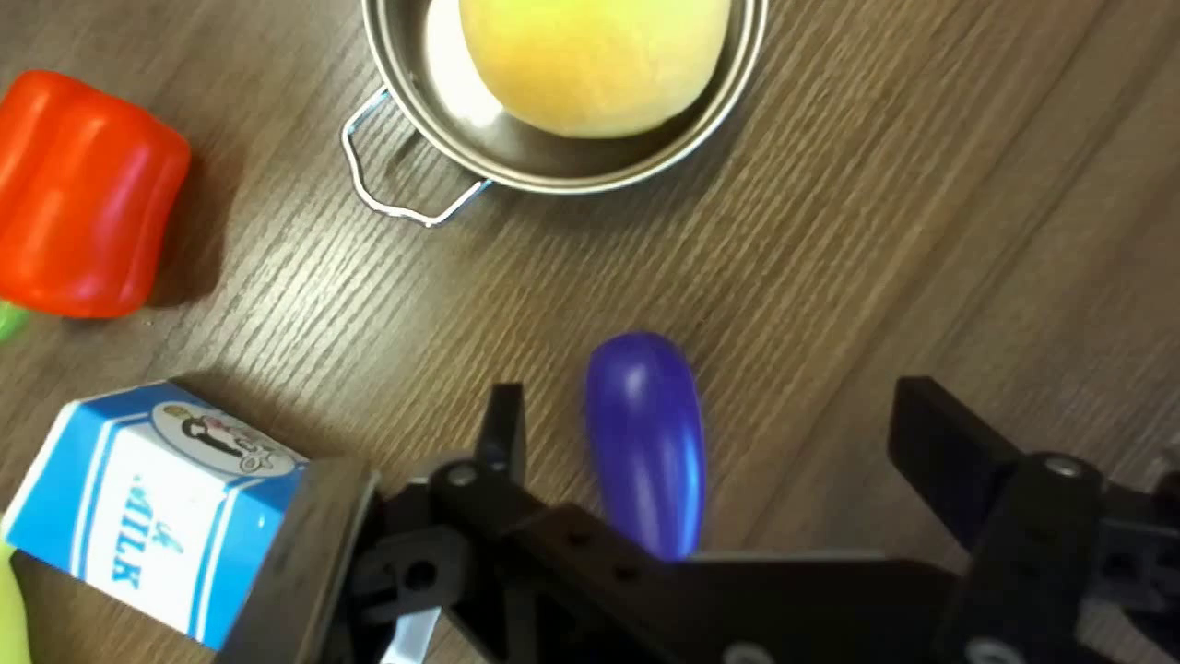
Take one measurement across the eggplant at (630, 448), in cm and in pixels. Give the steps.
Physical size ~ 3.4 cm
Opposite edges: (589, 453), (704, 440)
Apparent size = sqrt((704 - 589)**2 + (453 - 440)**2) = 116 px
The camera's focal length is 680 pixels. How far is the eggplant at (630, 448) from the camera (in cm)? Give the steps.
Distance = focal length * physical size / apparent size = 680 * 3.4 / 116 = 19.9 cm
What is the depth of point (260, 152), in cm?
20.1
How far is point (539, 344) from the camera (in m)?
0.21
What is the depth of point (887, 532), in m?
0.21
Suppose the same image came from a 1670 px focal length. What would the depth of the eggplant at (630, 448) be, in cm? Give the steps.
Distance = focal length * physical size / apparent size = 1670 * 3.4 / 116 = 48.9 cm
